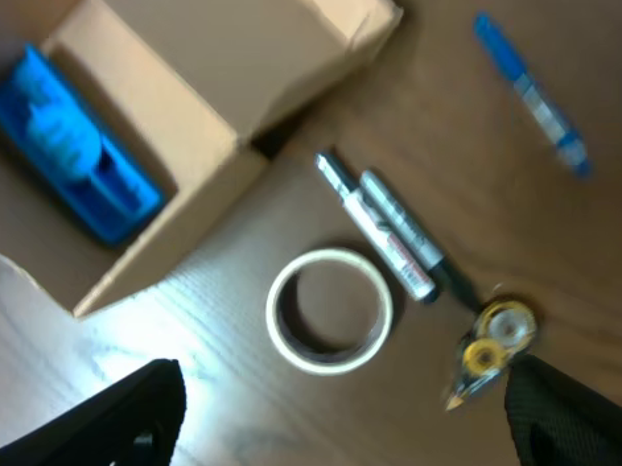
<question>What's the camera's distance to the surface at x=27, y=264 in cm? Return JSON.</question>
<answer>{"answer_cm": 25.4}</answer>
<question>From where this photo was taken, how far away is the surface at x=373, y=288 in cm? Return JSON.</question>
<answer>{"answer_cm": 32.8}</answer>
<question>What distance separates the surface at x=312, y=214 from the camera in cm? Return JSON.</question>
<answer>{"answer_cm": 32.8}</answer>
<question>Distance from the surface at x=420, y=383 to the surface at x=312, y=214 in cm? Return JSON.</question>
<answer>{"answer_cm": 15.7}</answer>
<question>Give the depth of the surface at x=349, y=21 relative to the camera. (Unit: cm) Return JSON.</question>
<answer>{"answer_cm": 30.2}</answer>
<question>Measure how far the surface at x=27, y=264 and the surface at x=373, y=288 are from each other. (Unit: cm) Return JSON.</question>
<answer>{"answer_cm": 22.3}</answer>
<question>If I'm looking through this camera, how far away is the surface at x=495, y=421 in cm? Return JSON.</question>
<answer>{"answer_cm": 32.6}</answer>
